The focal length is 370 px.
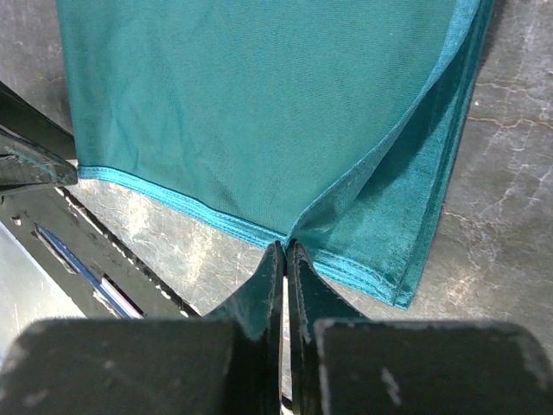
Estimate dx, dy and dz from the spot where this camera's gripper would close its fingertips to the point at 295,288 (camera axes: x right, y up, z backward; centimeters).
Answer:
(0.1, -0.4, 5.1)

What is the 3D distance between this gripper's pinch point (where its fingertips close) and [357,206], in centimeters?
3.8

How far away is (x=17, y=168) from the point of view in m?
0.236

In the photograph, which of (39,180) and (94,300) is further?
(94,300)

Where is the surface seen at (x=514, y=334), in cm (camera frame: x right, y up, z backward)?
(2.2, -1.1, -3.3)

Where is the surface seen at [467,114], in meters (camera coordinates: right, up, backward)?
(0.067, 0.033, -0.129)

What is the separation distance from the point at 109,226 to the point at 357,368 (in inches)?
11.83

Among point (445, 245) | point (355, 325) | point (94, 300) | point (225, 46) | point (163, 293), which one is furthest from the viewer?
point (94, 300)

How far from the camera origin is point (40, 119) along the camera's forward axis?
26.1 centimetres

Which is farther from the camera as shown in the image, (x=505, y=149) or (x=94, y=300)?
(x=94, y=300)

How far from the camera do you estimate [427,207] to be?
5.70 inches

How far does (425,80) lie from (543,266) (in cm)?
7.9

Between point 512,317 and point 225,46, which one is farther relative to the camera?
point 225,46

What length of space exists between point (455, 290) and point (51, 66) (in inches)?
11.94

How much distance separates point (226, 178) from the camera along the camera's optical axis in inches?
8.00

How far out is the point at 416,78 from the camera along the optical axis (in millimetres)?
133

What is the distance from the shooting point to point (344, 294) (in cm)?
18.2

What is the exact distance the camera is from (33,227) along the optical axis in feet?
1.233

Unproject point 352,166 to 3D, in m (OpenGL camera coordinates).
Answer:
(0.033, 0.018, -0.159)

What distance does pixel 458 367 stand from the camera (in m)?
0.031

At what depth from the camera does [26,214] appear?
1.242 feet

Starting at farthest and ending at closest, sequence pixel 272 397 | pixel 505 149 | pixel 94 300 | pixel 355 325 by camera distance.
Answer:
pixel 94 300, pixel 505 149, pixel 272 397, pixel 355 325

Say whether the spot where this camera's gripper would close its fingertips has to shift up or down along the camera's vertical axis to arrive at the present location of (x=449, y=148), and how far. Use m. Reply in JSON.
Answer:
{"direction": "up", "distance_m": 0.039}

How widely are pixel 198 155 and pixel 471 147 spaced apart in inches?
5.48

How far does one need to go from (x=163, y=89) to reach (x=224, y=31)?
55mm

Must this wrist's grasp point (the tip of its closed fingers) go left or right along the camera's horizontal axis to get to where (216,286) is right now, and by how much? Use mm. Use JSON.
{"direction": "left", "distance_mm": 43}

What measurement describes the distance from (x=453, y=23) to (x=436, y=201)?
6.3 centimetres
